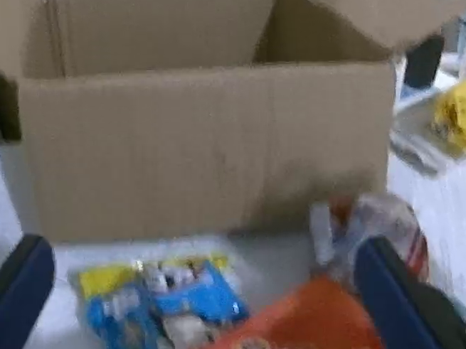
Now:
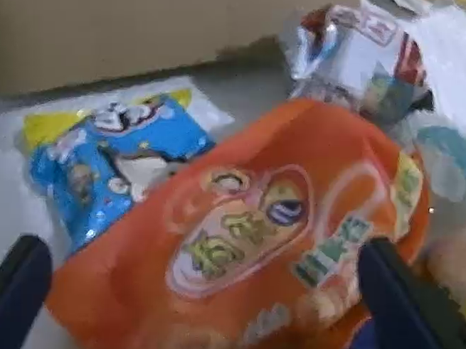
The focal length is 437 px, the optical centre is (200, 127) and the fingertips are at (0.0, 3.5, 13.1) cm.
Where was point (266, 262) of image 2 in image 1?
out of view
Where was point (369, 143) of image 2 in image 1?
[371, 333]
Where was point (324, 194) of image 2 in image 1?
out of view
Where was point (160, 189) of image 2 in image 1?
out of view
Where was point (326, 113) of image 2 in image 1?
[340, 300]
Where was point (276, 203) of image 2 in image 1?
out of view
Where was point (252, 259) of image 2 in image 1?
out of view
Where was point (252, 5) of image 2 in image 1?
[289, 182]
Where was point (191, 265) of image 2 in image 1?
out of view
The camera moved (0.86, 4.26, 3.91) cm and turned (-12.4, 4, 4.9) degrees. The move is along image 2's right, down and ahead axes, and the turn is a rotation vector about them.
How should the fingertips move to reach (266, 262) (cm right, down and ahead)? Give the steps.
Match in image 1: out of view, so can't triangulate
Depth: about 13.9 cm
Right of the camera: about 2.2 cm
Down from the camera: about 4.5 cm
Offset = (right, down, depth) - fingertips = (2.2, 4.5, 13.9) - (0.0, 3.5, 13.1) = (2.2, 1.0, 0.8) cm
Between the fingers? maybe
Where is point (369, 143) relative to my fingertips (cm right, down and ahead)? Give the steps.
Match in image 1: (371, 333)
Lens distortion: too large to triangulate
Depth: about 15.8 cm
Right of the camera: about 6.5 cm
Down from the camera: about 0.6 cm
Offset = (right, down, depth) - fingertips = (6.5, 0.6, 15.8) - (0.0, 3.5, 13.1) = (6.5, -2.9, 2.7) cm
Between the fingers? no
